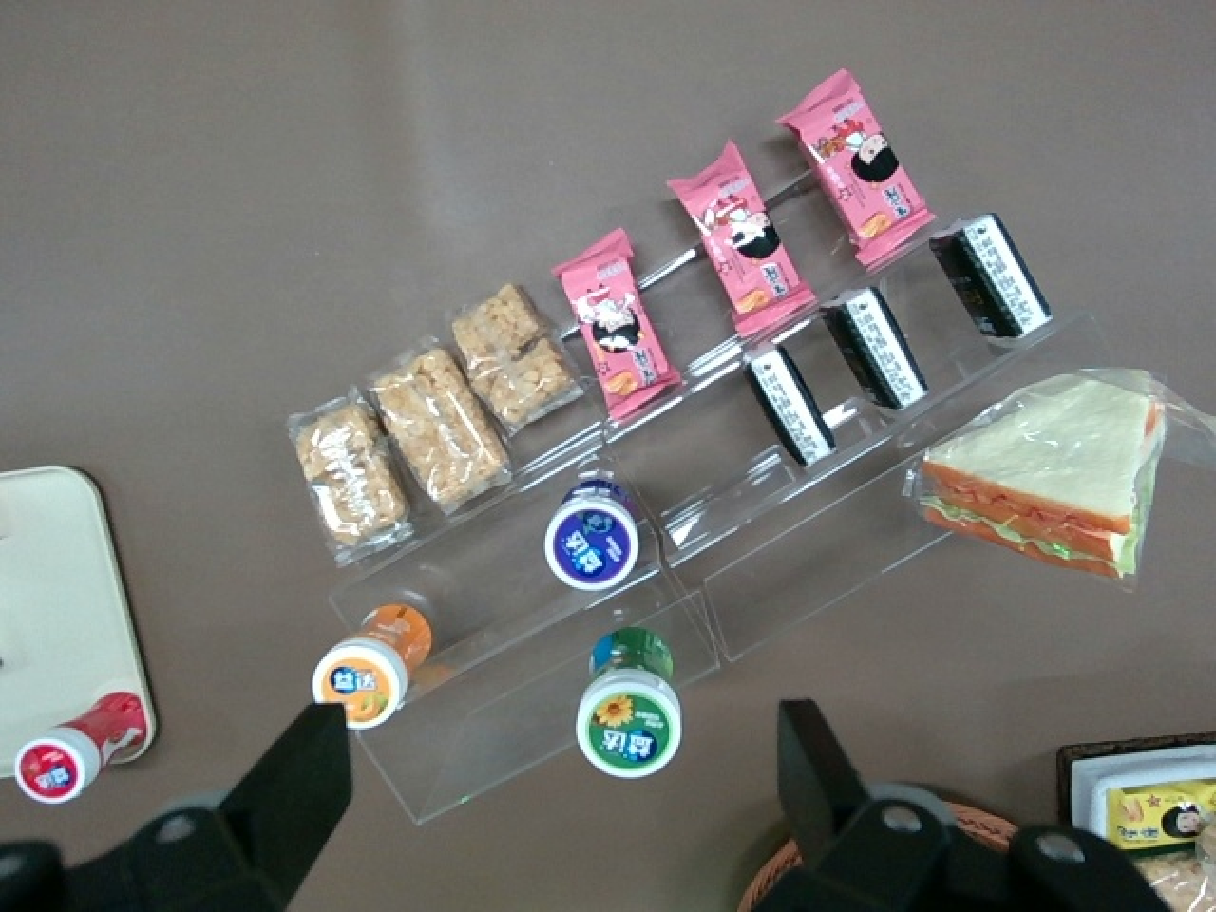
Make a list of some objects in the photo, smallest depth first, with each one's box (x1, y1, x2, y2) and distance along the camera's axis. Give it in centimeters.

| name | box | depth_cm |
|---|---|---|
| wrapped sandwich | [916, 370, 1167, 580] | 36.1 |
| white bottle green lid | [576, 667, 682, 779] | 38.0 |
| white bottle green lid | [312, 636, 408, 730] | 44.6 |
| pink snack packet | [777, 68, 933, 268] | 49.4 |
| pink snack packet | [669, 142, 815, 336] | 50.8 |
| pink snack packet | [553, 228, 680, 420] | 51.9 |
| white bottle red label | [15, 692, 148, 804] | 55.9 |
| yellow snack packet | [1106, 779, 1216, 851] | 57.4 |
| clear plastic tray | [676, 315, 1110, 661] | 60.1 |
| clear plastic tray | [357, 578, 718, 823] | 63.1 |
| white cutting board | [0, 466, 156, 777] | 63.4 |

